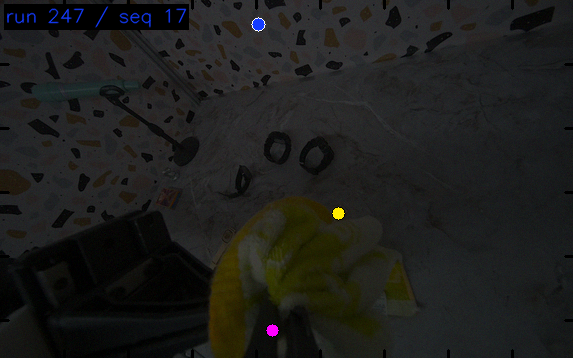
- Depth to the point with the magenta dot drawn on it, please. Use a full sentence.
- The range from the camera to the point with the magenta dot drawn on it is 2.6 inches.
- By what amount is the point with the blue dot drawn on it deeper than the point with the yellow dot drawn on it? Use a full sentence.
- Compared with the point with the yellow dot drawn on it, the point with the blue dot drawn on it is farther from the lens by 6.7 inches.
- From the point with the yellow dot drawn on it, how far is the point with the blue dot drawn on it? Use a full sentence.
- Straight-line distance, the point with the yellow dot drawn on it to the point with the blue dot drawn on it: 21.1 inches.
